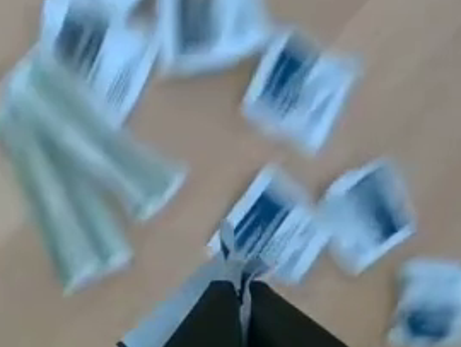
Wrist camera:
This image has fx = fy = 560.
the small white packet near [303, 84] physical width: 4.9 centimeters.
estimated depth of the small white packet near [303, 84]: 27.6 centimeters.
